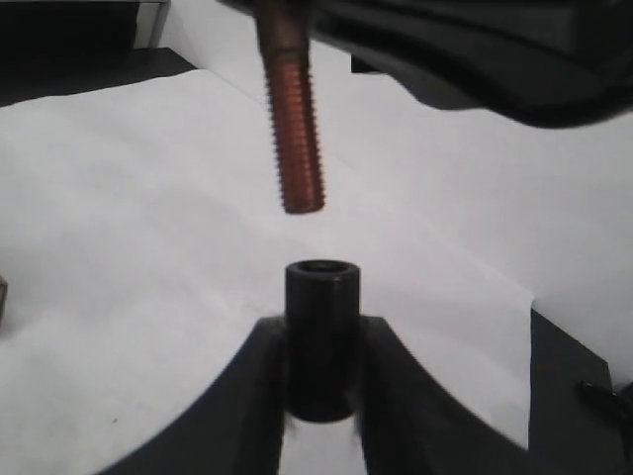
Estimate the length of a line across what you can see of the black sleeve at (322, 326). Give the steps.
True size ~ 3.7 cm
Endpoints: (322, 259), (324, 422)
Apparent size = sqrt((324 - 322)**2 + (422 - 259)**2) = 163 px
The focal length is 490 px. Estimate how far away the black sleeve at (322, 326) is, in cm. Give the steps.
Depth = focal length * true size / apparent size = 490 * 3.7 / 163 = 11.1 cm
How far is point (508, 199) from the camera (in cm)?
64.5
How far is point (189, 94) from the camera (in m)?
0.656
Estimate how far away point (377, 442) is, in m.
0.090
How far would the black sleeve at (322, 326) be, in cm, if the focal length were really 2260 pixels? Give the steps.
Depth = focal length * true size / apparent size = 2260 * 3.7 / 163 = 51.3 cm
